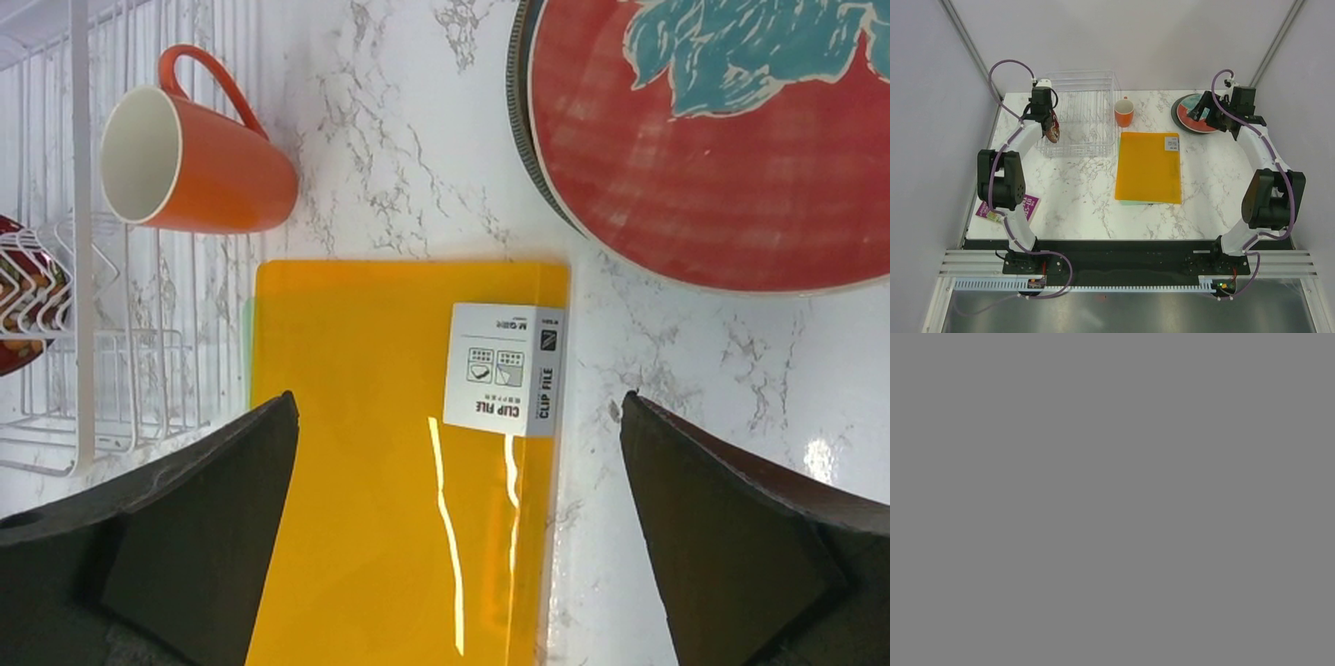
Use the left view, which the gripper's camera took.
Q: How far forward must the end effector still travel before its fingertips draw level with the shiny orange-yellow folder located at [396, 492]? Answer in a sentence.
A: The remaining forward travel before the fingers are even with the shiny orange-yellow folder located at [396, 492] is 7.4 centimetres.
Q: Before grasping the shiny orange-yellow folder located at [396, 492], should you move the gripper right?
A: Nope.
